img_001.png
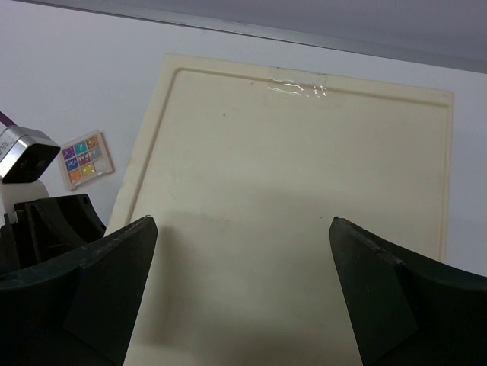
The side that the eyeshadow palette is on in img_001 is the left.
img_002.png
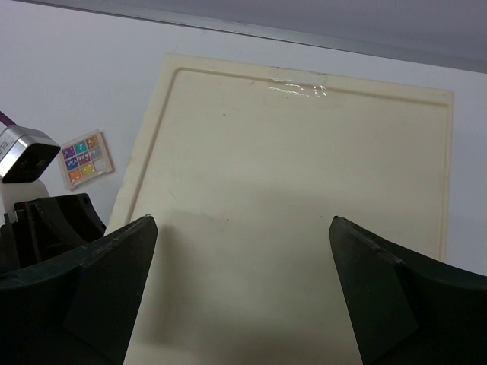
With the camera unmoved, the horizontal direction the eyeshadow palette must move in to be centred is right.
